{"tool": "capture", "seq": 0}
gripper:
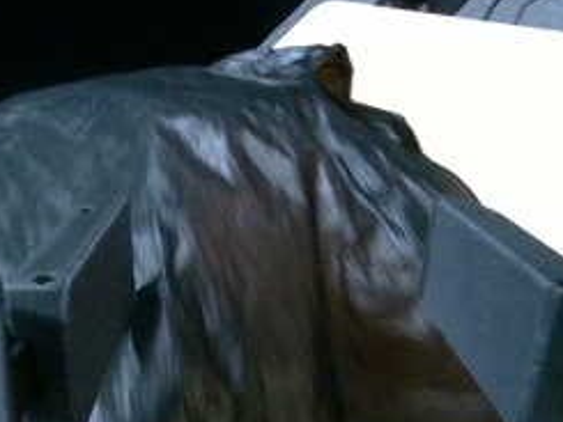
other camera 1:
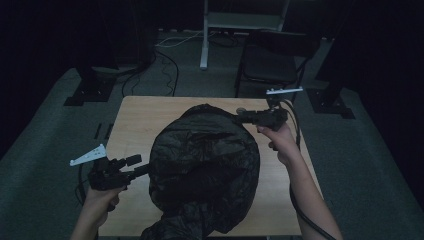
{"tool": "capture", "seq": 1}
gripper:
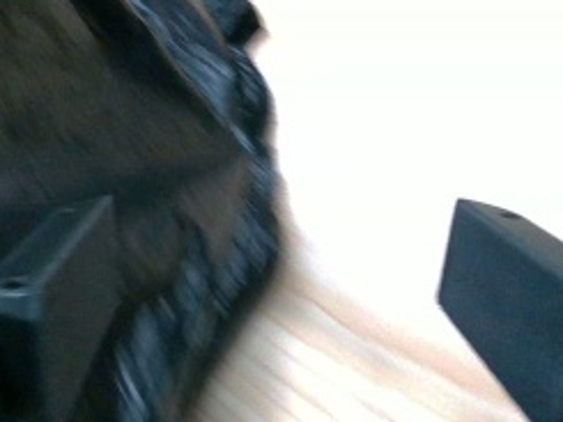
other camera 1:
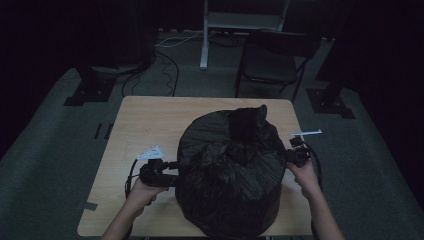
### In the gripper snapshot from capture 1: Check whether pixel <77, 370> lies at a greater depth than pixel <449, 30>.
nope

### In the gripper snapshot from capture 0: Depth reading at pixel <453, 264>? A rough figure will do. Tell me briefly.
Somewhere near 98 millimeters.

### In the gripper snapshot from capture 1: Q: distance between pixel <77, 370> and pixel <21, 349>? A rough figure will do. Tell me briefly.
~14 millimeters

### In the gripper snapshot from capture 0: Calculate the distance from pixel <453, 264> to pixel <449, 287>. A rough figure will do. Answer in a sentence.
It's about 5 millimeters.

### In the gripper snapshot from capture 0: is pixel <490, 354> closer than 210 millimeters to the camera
yep

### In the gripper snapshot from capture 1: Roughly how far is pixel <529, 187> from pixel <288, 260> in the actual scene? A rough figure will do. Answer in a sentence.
It comes to 88 millimeters.

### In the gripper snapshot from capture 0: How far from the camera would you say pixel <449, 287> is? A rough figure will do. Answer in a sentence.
The depth is 100 millimeters.

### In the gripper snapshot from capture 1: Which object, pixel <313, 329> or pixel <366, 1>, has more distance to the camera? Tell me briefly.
Probably pixel <366, 1>.

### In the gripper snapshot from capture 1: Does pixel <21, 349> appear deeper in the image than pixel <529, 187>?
nope

